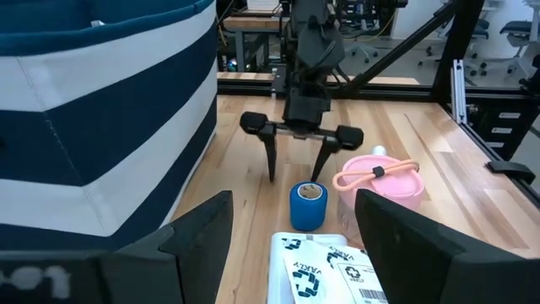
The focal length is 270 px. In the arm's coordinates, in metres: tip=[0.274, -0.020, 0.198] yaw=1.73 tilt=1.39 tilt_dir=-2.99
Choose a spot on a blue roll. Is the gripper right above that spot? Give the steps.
Blue roll: at (308, 197)
Where the gripper would land: below the picture
Gap right in the picture ≈ 0.038 m
Gap up in the picture ≈ 0.188 m
Picture right, in the arm's axes = (cos(yaw), sin(yaw)) = (cos(1.73), sin(1.73)) = (-0.159, 0.987)
Picture up, in the arm's axes = (-sin(yaw), cos(yaw)) = (-0.987, -0.159)
Move = gap right × picture right + gap up × picture up = 0.038 × (-0.159, 0.987) + 0.188 × (-0.987, -0.159) = (-0.192, 0.008) m
Target = tip + move = (0.274, -0.020) + (-0.192, 0.008) = (0.082, -0.012) m
Distance to move = √((-0.192)² + 0.008²) = 0.192 m
Lined up (within 0.02 m)? 0.192 ≥ 0.02, so no
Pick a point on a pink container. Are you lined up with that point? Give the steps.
Pink container: at (400, 186)
Where the gripper would land: below the picture
Gap right in the picture ≈ 0.134 m
Gap up in the picture ≈ 0.159 m
Picture right, in the arm's axes = (cos(yaw), sin(yaw)) = (cos(1.73), sin(1.73)) = (-0.159, 0.987)
Picture up, in the arm's axes = (-sin(yaw), cos(yaw)) = (-0.987, -0.159)
Move = gap right × picture right + gap up × picture up = 0.134 × (-0.159, 0.987) + 0.159 × (-0.987, -0.159) = (-0.178, 0.107) m
Target = tip + move = (0.274, -0.020) + (-0.178, 0.107) = (0.096, 0.087) m
Distance to move = √((-0.178)² + 0.107²) = 0.208 m
Lined up (within 0.02 m)? 0.208 ≥ 0.02, so no
